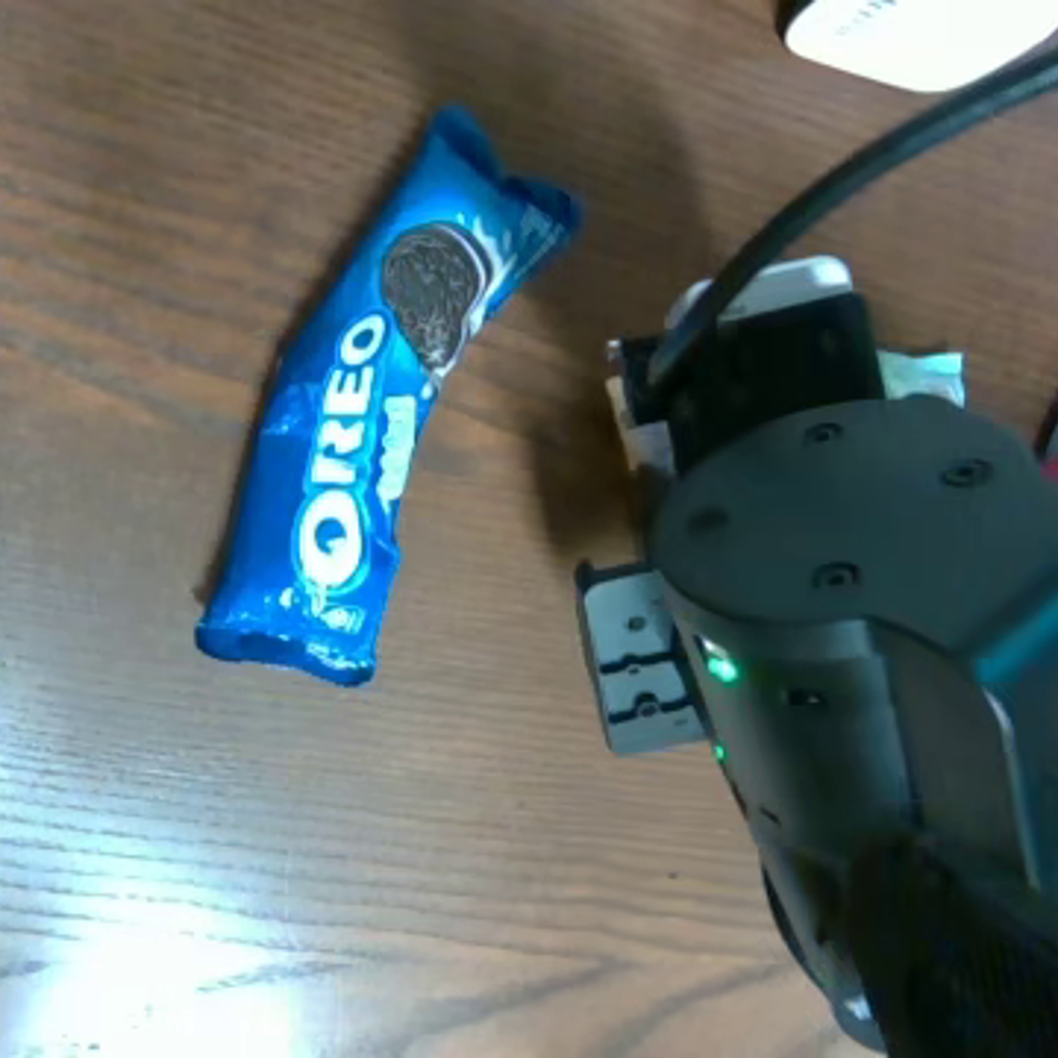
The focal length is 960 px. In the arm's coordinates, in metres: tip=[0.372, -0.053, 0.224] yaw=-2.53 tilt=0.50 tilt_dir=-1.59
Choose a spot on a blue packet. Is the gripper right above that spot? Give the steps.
Blue packet: at (471, 230)
Where the gripper would land: (168, 592)
Error right in the picture ≈ 0.091 m
Error up in the picture ≈ 0.117 m
Picture right, in the arm's axes = (cos(yaw), sin(yaw)) = (cos(-2.53), sin(-2.53)) = (-0.819, -0.574)
Picture up, in the arm's axes = (-sin(yaw), cos(yaw)) = (0.574, -0.819)
Move = error right · picture right + error up · picture up = 0.091 · (-0.819, -0.574) + 0.117 · (0.574, -0.819) = (-0.007, -0.148) m
Goal = tip + move = (0.372, -0.053) + (-0.007, -0.148) = (0.365, -0.201) m
Distance to move = √((-0.007)² + (-0.148)²) = 0.148 m
Lined up (within 0.02 m)? 0.148 ≥ 0.02, so no
